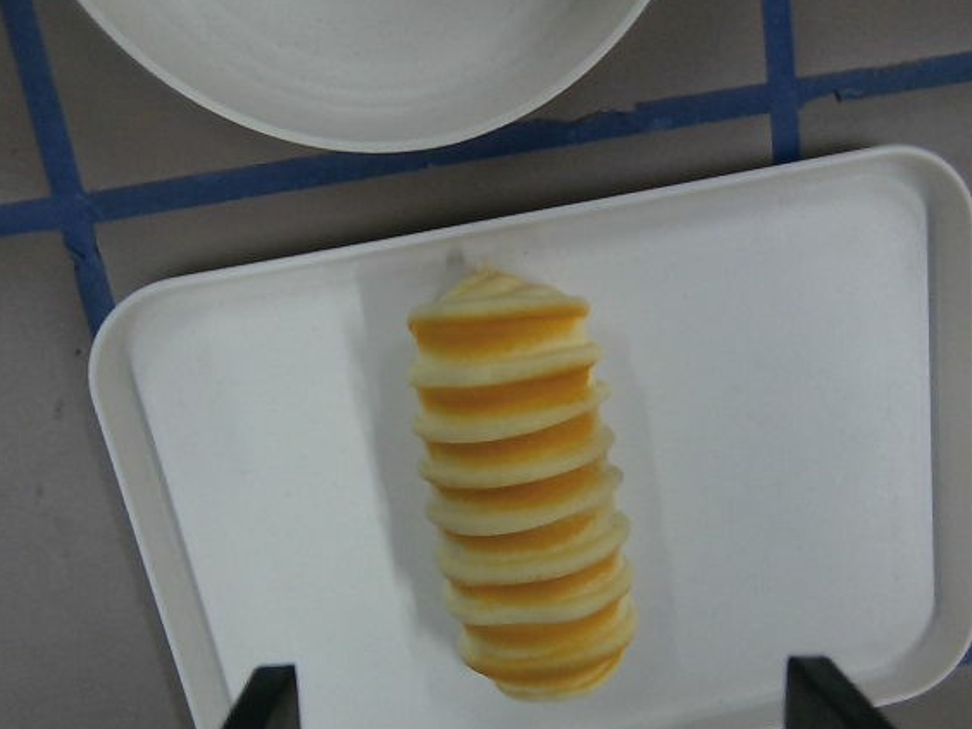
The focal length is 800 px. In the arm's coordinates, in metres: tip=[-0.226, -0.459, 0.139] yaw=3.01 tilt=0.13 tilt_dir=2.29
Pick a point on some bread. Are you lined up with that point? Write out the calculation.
Bread: at (517, 509)
Going straight down, the gripper lands at: (484, 512)
Offset right in the image ≈ 0.011 m
Offset up in the image ≈ 0.000 m
Image right, in the arm's axes = (cos(yaw), sin(yaw)) = (cos(3.01), sin(3.01)) = (-0.991, 0.131)
Image up, in the arm's axes = (-sin(yaw), cos(yaw)) = (-0.131, -0.991)
Move = offset right × image right + offset up × image up = 0.011 × (-0.991, 0.131) + 0.000 × (-0.131, -0.991) = (-0.011, 0.001) m
New position = tip + move = (-0.226, -0.459) + (-0.011, 0.001) = (-0.237, -0.458) m
Distance to move = √((-0.011)² + 0.001²) = 0.011 m
Lined up (within 0.02 m)? 0.011 < 0.02, so yes
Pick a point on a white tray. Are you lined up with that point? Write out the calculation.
White tray: at (783, 407)
Going straight down, the gripper lands at: (484, 512)
Offset right in the image ≈ 0.117 m
Offset up in the image ≈ 0.020 m
Image right, in the arm's axes = (cos(yaw), sin(yaw)) = (cos(3.01), sin(3.01)) = (-0.991, 0.131)
Image up, in the arm's axes = (-sin(yaw), cos(yaw)) = (-0.131, -0.991)
Move = offset right × image right + offset up × image up = 0.117 × (-0.991, 0.131) + 0.020 × (-0.131, -0.991) = (-0.119, -0.004) m
New position = tip + move = (-0.226, -0.459) + (-0.119, -0.004) = (-0.345, -0.463) m
Distance to move = √((-0.119)² + (-0.004)²) = 0.119 m
Lined up (within 0.02 m)? 0.119 ≥ 0.02, so no
